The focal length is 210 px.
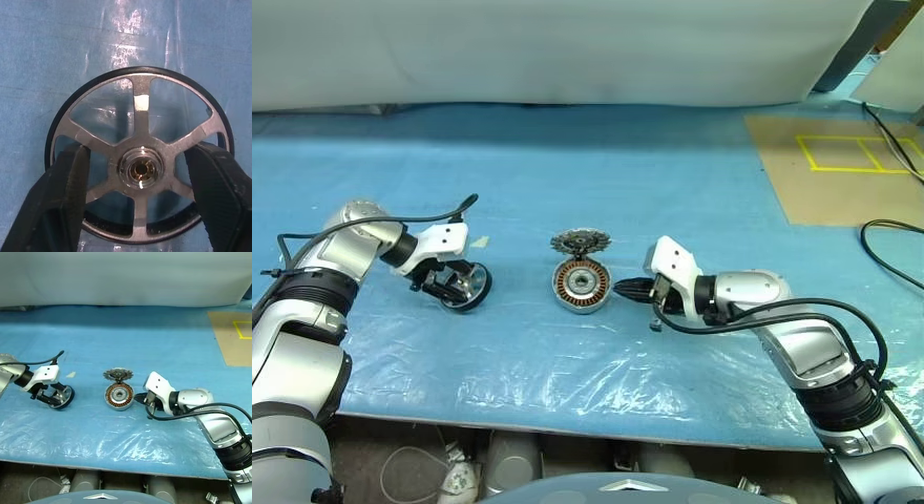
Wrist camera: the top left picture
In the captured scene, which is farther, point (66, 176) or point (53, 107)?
point (53, 107)

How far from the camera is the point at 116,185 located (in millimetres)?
94

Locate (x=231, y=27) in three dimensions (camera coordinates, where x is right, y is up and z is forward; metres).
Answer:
(0.070, 0.065, 0.139)

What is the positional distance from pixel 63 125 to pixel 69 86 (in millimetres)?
35

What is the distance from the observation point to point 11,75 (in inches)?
4.68

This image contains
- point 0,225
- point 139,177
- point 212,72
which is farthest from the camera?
point 212,72

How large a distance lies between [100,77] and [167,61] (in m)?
0.056

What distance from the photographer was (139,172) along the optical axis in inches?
3.67

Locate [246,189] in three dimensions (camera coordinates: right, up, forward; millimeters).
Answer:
(37, -20, 65)

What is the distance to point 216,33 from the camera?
0.137m

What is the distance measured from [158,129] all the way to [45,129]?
0.224 ft

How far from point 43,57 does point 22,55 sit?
13 millimetres

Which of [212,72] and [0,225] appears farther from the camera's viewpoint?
[212,72]

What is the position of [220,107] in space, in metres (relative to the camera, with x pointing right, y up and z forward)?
(0.043, 0.008, 0.096)

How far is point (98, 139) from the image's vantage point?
0.094 m

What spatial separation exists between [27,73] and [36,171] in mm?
59

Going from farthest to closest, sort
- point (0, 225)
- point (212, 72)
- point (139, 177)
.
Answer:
point (212, 72), point (0, 225), point (139, 177)

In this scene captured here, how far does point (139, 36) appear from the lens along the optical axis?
0.429 feet

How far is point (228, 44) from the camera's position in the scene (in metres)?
0.138

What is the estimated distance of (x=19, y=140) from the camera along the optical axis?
0.388 ft

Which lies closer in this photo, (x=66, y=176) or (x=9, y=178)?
(x=66, y=176)

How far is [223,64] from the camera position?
5.41 inches
